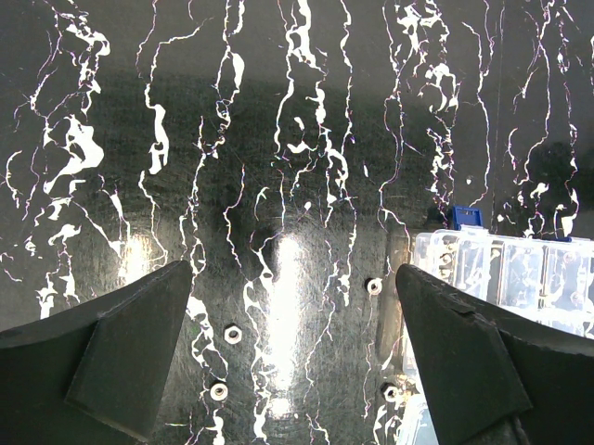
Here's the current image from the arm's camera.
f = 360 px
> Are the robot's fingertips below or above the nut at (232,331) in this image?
above
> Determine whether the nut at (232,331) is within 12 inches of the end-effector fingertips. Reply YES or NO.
YES
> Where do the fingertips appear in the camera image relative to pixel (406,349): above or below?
above
